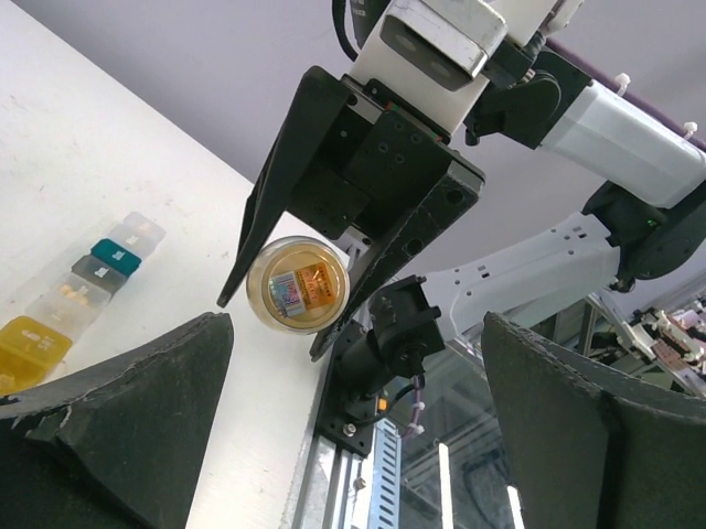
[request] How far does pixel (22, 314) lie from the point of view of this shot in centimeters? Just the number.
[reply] 32.7
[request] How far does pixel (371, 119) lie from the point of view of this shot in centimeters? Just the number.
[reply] 21.3
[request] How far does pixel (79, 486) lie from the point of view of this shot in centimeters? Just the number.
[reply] 7.0
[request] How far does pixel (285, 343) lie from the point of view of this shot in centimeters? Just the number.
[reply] 49.9
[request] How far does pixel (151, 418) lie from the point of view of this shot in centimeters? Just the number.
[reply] 9.3
